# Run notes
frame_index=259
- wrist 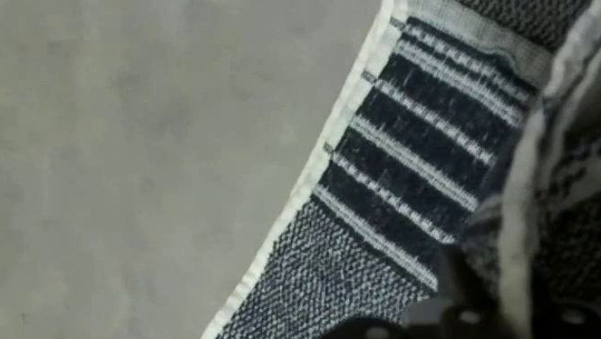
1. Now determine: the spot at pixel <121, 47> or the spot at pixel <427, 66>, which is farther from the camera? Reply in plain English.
I'd go with the spot at pixel <121, 47>.
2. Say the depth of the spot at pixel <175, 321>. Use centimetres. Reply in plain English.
Roughly 38.8 cm from the viewpoint.
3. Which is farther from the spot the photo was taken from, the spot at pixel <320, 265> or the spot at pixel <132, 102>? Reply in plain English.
It would be the spot at pixel <132, 102>.
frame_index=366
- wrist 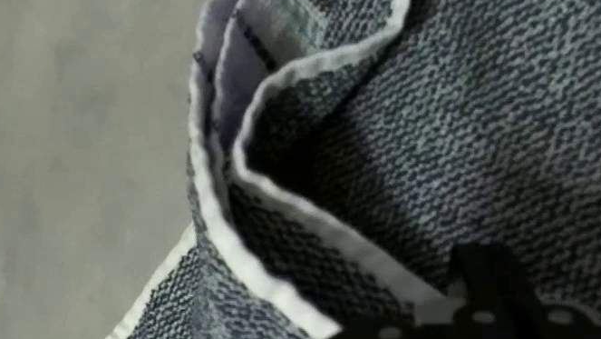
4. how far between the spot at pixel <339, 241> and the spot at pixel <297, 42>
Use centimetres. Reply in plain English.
~7.4 cm
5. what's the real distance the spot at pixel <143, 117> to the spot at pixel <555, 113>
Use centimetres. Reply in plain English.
About 20.2 cm, straight-line.
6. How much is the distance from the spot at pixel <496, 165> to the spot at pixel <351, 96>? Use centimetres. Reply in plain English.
About 5.4 cm, straight-line.
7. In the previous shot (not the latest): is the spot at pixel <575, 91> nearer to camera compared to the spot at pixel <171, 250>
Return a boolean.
True
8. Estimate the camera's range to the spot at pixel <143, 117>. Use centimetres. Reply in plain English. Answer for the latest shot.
Looks like 32.2 cm.
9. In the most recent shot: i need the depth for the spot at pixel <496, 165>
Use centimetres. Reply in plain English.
It's 18.7 cm away.
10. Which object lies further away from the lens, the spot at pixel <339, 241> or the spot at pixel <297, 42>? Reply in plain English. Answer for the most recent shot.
The spot at pixel <297, 42>, by depth.
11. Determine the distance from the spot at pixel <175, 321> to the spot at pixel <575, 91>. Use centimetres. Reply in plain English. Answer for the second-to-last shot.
29.9 cm or so.
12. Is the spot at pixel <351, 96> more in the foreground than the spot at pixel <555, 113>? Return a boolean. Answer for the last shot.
False
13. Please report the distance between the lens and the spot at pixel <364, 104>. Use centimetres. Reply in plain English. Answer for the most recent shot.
Approximately 21.5 cm.
